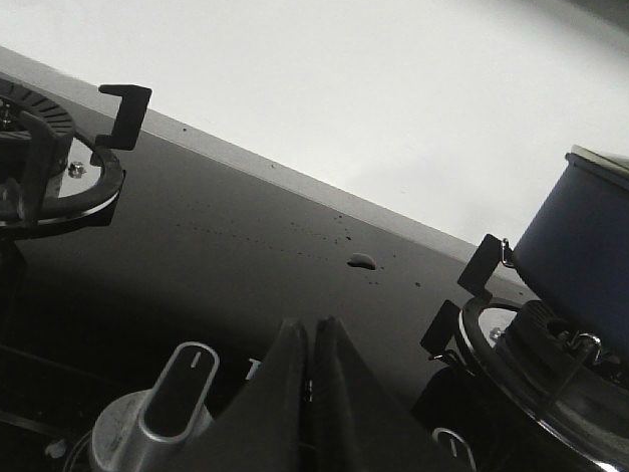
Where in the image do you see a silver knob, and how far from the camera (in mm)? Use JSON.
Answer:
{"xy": [168, 405], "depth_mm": 150}

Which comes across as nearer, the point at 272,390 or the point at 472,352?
the point at 272,390

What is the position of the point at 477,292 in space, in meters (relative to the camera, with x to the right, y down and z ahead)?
(0.135, 0.047, 0.415)

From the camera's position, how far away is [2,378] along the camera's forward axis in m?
0.182

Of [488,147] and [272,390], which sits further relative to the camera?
[488,147]

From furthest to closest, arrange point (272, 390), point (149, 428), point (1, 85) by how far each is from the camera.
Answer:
point (1, 85) > point (149, 428) > point (272, 390)

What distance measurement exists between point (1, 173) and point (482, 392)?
0.989 ft

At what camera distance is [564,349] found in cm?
31.6

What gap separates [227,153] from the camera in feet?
1.702

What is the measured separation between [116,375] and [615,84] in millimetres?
571

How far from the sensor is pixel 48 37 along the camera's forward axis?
0.511 m

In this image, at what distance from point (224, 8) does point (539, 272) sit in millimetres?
392

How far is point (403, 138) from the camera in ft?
1.838

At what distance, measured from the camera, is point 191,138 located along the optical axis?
0.512 metres

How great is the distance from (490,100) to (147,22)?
14.74 inches

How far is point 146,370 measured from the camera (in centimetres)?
21.4

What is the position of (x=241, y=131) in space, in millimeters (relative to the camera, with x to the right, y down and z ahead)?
(-83, -118, 554)

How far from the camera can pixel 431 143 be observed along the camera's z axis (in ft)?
1.846
